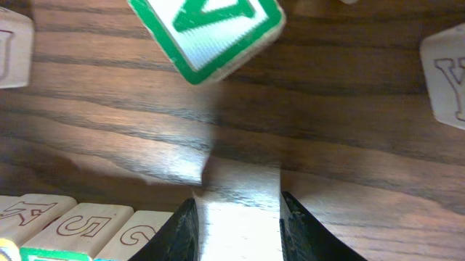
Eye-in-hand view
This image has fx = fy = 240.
Input: The block at pixel 73,239 left of the gripper? Write 1 for yes and 0 for no.
Output: 1
Input: What's the tool-frame vertical offset between the gripper's line and the block at pixel 73,239? No need to be exact. Use a full sentence.
Output: The vertical component of the block at pixel 73,239's offset from the gripper axis, in the wrist image, is 2 mm down.
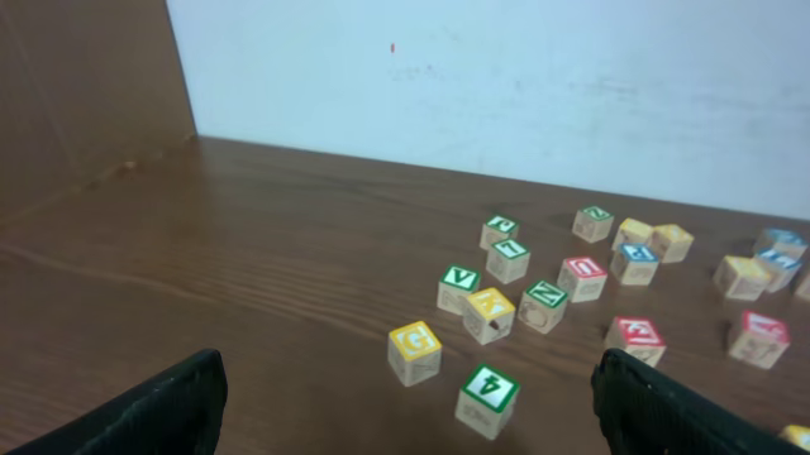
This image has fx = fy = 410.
Input: The cube at pixel 584,277 left of the gripper? Write 1 for yes and 0 for no.
Output: 0
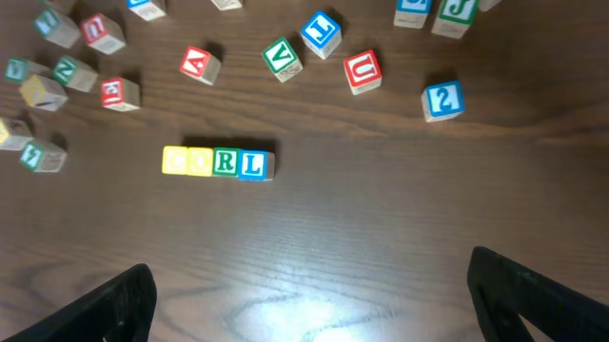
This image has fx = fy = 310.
Input: The block at pixel 442,100 left of the gripper? Write 1 for yes and 0 for no.
Output: 0
